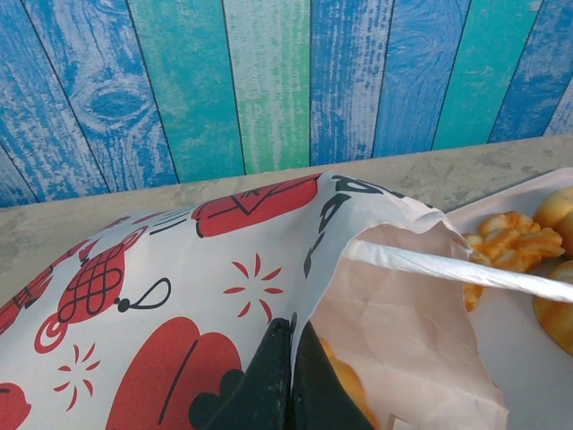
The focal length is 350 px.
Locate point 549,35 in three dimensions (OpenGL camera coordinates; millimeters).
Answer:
(337, 232, -446)

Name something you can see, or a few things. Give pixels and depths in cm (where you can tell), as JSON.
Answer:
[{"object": "tray", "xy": [523, 359], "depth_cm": 28.9}, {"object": "taut white cord handle", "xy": [448, 270]}, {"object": "paper bag", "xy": [179, 270], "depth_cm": 14.3}]

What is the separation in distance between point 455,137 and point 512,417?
1.272 feet

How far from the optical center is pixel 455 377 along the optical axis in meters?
0.151

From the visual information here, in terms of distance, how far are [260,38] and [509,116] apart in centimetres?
38.7

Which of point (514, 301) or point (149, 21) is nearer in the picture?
point (514, 301)

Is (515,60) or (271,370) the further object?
(515,60)

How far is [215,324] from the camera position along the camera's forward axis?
12.5 centimetres

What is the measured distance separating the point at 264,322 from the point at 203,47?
36.2 cm

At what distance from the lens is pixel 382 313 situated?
15.0 centimetres

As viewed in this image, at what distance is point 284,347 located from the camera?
75mm

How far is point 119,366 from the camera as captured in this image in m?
0.130

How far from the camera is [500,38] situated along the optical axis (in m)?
0.438

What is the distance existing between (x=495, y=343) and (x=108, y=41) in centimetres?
47.9

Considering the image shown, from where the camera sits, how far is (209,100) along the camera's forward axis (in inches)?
16.88

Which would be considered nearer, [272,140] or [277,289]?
[277,289]

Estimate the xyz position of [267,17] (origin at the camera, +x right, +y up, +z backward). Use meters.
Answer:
(-0.023, 0.217, -0.380)

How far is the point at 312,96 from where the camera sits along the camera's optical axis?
448 mm
